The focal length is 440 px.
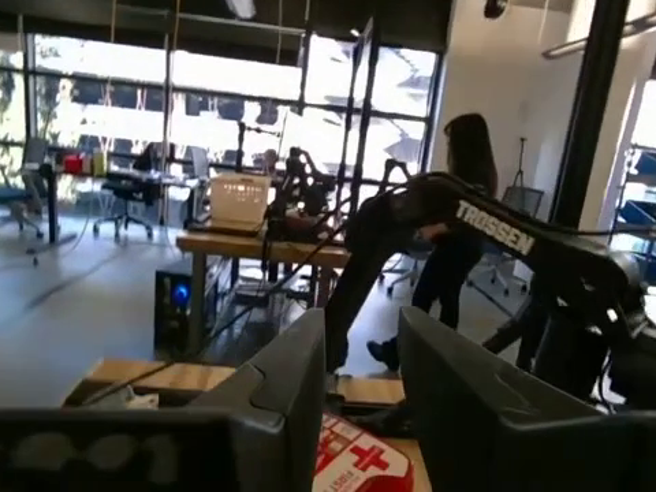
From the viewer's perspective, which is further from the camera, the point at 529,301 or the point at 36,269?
the point at 36,269

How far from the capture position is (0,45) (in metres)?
4.403

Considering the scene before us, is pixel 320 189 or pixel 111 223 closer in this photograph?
pixel 320 189

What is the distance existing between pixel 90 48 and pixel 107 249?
2.074 m

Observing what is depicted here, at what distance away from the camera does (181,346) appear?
8.432 ft

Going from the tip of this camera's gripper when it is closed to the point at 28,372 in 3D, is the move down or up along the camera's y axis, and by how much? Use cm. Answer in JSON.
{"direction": "down", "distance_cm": 63.8}

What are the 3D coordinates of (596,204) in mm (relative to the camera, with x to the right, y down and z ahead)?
(2779, -431, 4567)

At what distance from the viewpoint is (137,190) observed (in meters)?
4.494

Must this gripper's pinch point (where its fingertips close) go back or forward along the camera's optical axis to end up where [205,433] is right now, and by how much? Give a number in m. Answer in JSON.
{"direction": "back", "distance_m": 0.075}

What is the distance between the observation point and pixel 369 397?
0.824m

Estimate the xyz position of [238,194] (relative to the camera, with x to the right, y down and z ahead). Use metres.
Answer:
(-0.465, -0.265, 2.297)

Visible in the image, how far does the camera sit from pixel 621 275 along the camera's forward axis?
1.296ft

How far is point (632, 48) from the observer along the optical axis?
4.279 metres

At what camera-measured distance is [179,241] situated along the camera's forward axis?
1949mm

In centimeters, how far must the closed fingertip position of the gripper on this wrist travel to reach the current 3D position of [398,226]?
47.8

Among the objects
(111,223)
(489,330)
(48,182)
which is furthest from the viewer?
(111,223)

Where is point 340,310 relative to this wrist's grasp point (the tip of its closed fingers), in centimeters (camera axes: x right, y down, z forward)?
(1.0, 7.8, 56.0)

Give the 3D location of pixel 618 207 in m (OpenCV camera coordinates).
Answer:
(3.026, -0.405, 4.595)

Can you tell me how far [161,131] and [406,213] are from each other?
4.662 metres

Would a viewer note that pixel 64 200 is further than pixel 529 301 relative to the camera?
Yes

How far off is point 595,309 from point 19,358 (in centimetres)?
280.4

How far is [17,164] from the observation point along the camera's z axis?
4612 millimetres

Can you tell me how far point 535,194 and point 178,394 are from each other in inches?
191.93

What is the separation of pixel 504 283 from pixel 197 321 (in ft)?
12.569

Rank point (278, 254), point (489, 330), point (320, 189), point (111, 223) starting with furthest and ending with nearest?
point (111, 223) → point (489, 330) → point (320, 189) → point (278, 254)

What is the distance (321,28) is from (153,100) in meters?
1.925

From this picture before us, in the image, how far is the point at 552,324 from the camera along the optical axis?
17.28 inches
